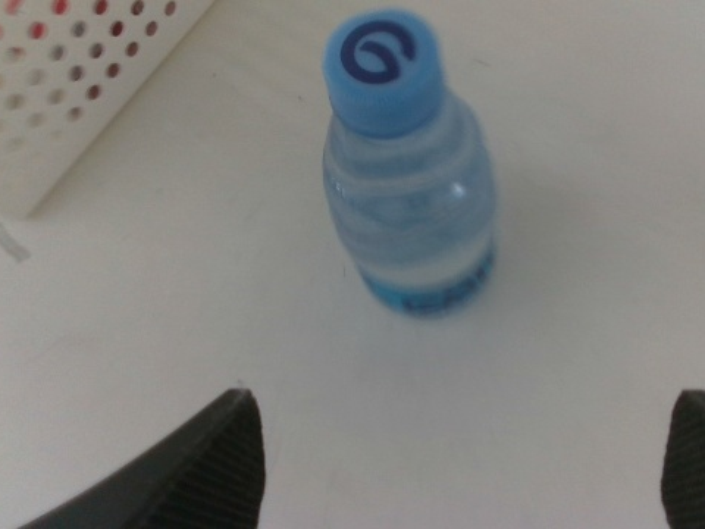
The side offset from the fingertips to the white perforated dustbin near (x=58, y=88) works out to 18.6 cm left.
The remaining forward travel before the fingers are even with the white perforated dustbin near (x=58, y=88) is 23.2 cm.
